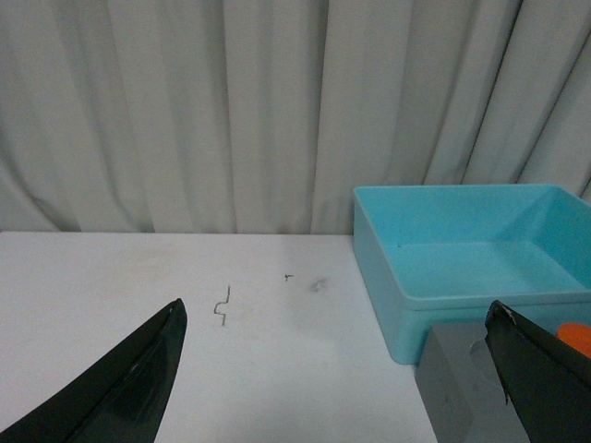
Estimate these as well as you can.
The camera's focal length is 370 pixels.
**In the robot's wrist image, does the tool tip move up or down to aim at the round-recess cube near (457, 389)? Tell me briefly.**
That's a move down.

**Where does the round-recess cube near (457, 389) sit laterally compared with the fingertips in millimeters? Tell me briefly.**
Should be 117 mm to the right.

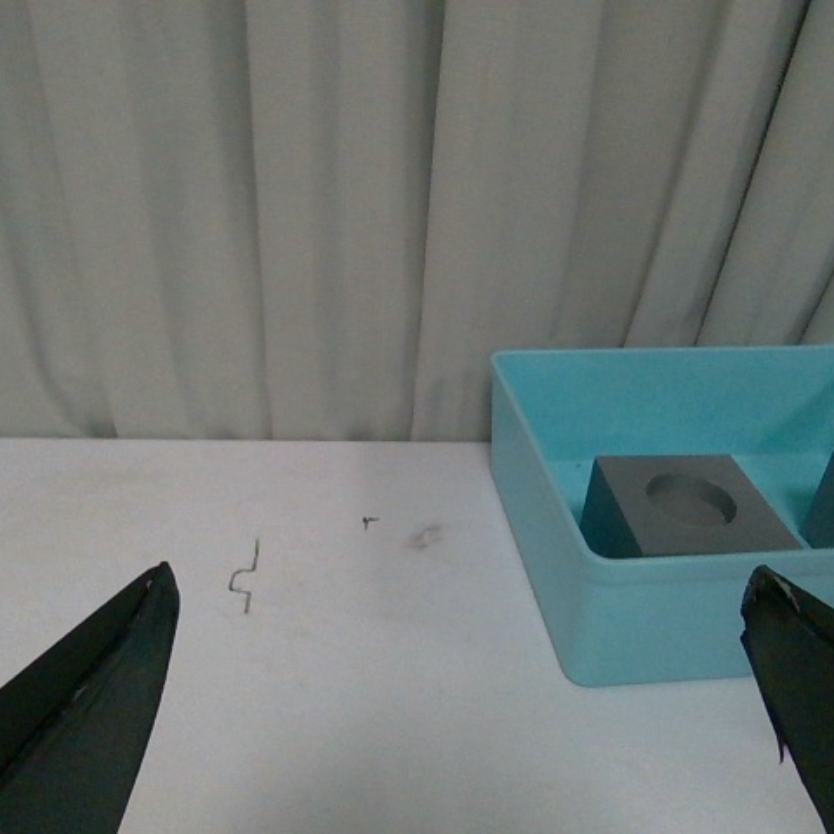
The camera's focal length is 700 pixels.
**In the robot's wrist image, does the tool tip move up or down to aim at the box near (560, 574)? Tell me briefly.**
That's a move down.

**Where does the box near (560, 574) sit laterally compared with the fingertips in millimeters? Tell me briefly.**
Should be 89 mm to the right.

